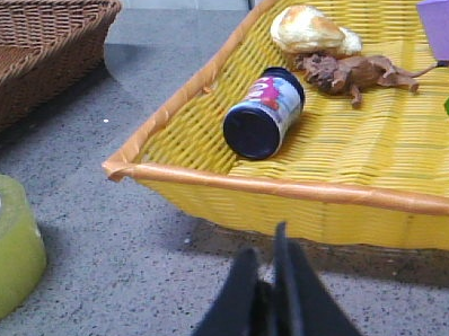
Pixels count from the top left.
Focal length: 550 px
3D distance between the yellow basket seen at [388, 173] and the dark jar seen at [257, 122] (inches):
4
